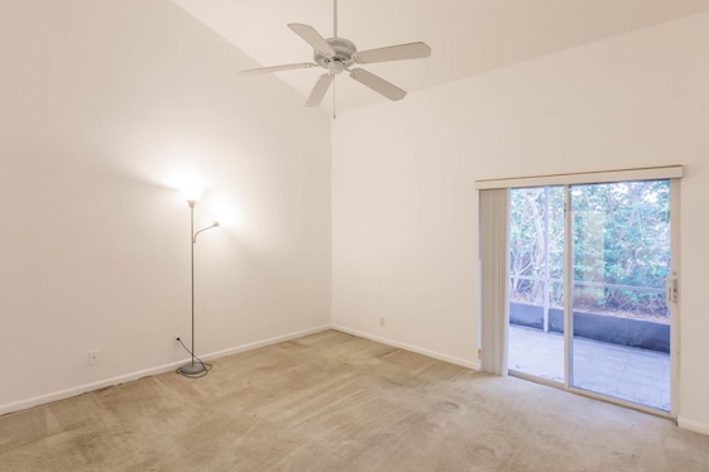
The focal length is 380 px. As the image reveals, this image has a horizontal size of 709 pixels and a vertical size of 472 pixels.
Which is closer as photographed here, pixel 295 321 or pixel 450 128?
pixel 450 128

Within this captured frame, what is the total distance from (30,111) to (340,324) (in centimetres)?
427

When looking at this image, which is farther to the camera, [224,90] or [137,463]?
[224,90]

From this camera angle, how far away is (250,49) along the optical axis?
4.34 meters

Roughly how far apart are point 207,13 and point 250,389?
389 centimetres

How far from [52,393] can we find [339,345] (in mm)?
2963

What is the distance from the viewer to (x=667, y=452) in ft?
8.93

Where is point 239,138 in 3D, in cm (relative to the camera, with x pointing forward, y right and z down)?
(445, -139, -118)

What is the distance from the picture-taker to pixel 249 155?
14.9ft

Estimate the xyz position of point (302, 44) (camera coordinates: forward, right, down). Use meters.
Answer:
(3.98, -0.56, -2.06)

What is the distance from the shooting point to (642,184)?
325 centimetres

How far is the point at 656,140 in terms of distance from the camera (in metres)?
3.11

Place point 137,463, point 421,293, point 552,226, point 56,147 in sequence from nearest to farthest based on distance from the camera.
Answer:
point 137,463, point 56,147, point 552,226, point 421,293

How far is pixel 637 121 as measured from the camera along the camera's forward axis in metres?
3.19

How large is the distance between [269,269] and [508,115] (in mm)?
3261

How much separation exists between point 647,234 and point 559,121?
1.21 meters

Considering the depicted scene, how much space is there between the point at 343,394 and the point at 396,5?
352 cm

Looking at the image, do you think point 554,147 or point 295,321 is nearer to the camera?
point 554,147

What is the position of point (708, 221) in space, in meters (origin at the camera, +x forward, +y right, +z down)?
(2.94, 2.62, -0.11)

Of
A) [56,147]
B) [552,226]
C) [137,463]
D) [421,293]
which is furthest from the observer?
[421,293]

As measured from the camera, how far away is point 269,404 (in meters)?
3.24

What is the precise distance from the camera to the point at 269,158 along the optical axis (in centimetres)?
477

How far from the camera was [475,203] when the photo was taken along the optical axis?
4108 millimetres
